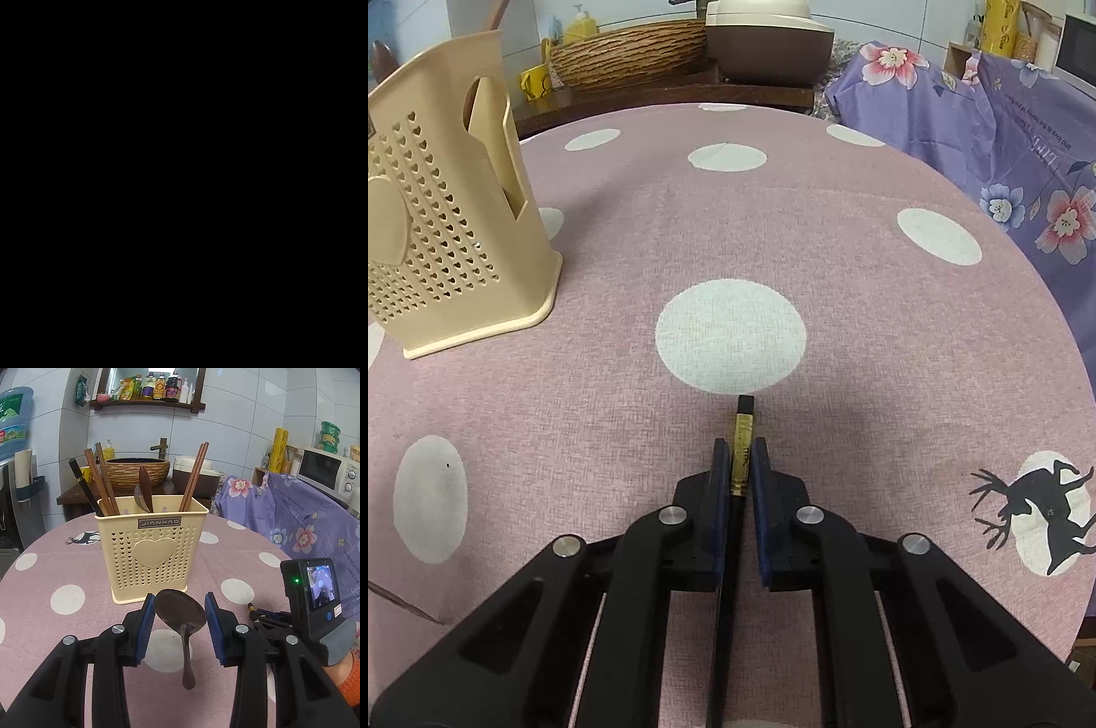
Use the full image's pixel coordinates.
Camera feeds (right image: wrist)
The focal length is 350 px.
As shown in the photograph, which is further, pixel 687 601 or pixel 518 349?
pixel 518 349

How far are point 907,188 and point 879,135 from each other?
1.135ft

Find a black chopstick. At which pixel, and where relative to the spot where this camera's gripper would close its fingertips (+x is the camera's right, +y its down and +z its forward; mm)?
[744,426], offset (1, -12, 3)

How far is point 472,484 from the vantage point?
0.120 meters

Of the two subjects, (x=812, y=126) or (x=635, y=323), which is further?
(x=812, y=126)

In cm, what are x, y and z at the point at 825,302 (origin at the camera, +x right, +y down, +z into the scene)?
(4.9, -3.2, 17.2)

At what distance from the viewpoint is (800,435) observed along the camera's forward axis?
13.4 cm

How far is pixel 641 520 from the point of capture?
0.076 meters

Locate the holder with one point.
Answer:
[419,224]

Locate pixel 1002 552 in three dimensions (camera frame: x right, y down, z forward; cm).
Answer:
(11.7, 8.3, 9.8)

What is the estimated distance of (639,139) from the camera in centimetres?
30.9

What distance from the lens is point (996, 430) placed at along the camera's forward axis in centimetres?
13.0

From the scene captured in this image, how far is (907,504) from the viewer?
116mm

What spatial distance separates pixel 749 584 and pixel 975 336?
171 millimetres

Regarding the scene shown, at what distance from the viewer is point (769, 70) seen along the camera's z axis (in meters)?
0.434

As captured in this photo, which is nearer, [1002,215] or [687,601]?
[687,601]

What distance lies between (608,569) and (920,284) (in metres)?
0.206

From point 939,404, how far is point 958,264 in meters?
0.119

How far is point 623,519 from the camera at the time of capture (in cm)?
11.7
